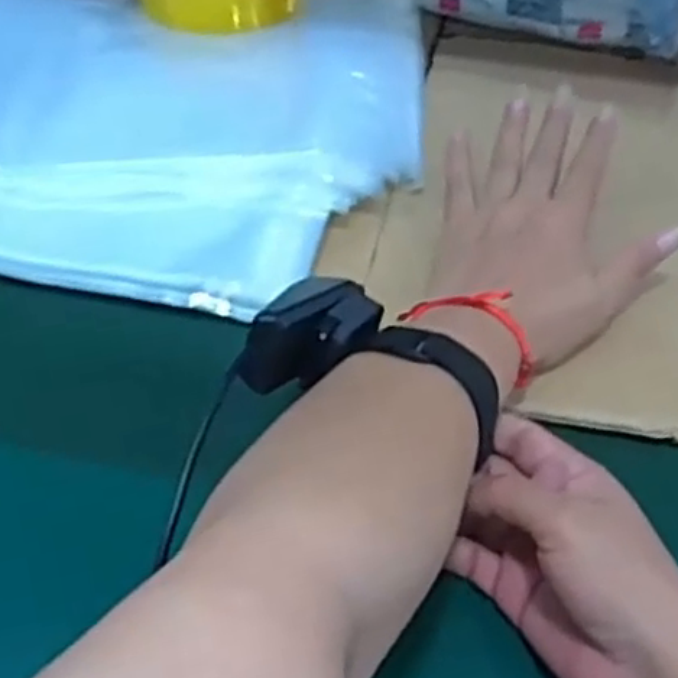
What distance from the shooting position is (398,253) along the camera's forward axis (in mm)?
512

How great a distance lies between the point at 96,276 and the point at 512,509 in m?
0.26

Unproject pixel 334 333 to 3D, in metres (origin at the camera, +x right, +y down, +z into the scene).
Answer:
(-0.001, -0.002, 0.362)

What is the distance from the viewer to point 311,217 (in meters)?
0.51

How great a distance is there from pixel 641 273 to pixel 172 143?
0.892 feet

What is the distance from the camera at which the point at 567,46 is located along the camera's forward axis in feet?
2.10

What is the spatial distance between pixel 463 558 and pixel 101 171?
29.7 cm

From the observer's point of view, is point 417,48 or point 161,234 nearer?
point 161,234

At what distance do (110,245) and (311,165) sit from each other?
11.8cm

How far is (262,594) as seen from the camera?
0.22 m

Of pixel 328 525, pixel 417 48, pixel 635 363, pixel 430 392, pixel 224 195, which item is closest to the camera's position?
pixel 328 525

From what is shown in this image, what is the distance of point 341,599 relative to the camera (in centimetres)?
23.5

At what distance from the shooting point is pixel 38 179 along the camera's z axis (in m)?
0.53

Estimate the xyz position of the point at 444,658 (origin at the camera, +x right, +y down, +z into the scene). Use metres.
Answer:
(0.045, 0.137, 0.391)

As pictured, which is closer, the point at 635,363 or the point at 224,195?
the point at 635,363

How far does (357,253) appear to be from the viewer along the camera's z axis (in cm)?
51.1

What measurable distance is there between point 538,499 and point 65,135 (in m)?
0.35

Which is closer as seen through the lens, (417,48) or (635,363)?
(635,363)

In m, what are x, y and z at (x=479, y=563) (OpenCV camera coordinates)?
(0.060, 0.096, 0.393)

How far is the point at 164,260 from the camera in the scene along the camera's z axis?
0.50 meters

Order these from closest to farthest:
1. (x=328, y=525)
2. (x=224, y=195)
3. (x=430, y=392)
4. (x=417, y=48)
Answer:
(x=328, y=525) < (x=430, y=392) < (x=224, y=195) < (x=417, y=48)

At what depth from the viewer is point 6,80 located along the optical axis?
578 mm

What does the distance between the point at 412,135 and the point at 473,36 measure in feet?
0.48
